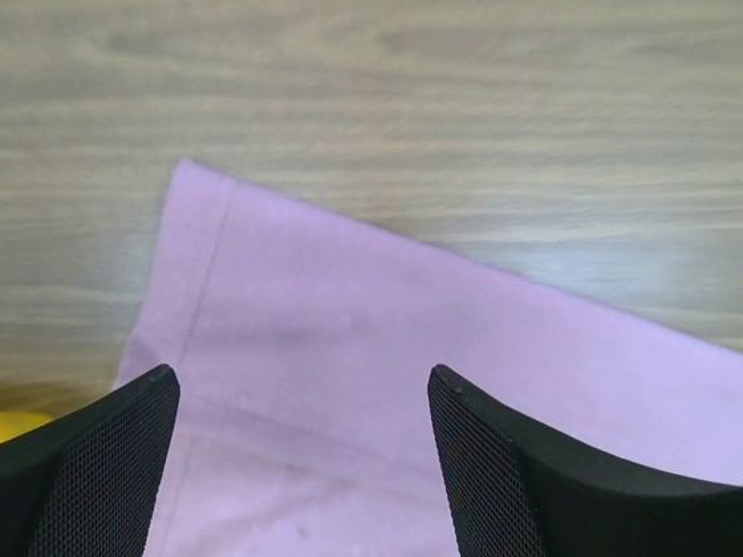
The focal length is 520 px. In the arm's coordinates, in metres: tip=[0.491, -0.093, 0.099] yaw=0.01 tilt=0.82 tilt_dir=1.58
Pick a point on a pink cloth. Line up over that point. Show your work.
Pink cloth: pixel (301, 321)
Spot straight below the gripper: (306, 343)
Offset right in the picture: about -0.002 m
Offset up in the picture: about 0.010 m
Picture right, in the arm's axes = (cos(yaw), sin(yaw)) = (cos(0.01), sin(0.01)) = (1.000, 0.010)
Picture up, in the arm's axes = (-sin(yaw), cos(yaw)) = (-0.010, 1.000)
Move = offset right * picture right + offset up * picture up = -0.002 * (1.000, 0.010) + 0.010 * (-0.010, 1.000) = (-0.002, 0.010) m
Goal = tip + move = (0.491, -0.093) + (-0.002, 0.010) = (0.489, -0.083) m
Distance to move = sqrt((-0.002)^2 + 0.010^2) = 0.010 m
Lined up to begin with (within 0.02 m)? 0.010 < 0.02, so yes
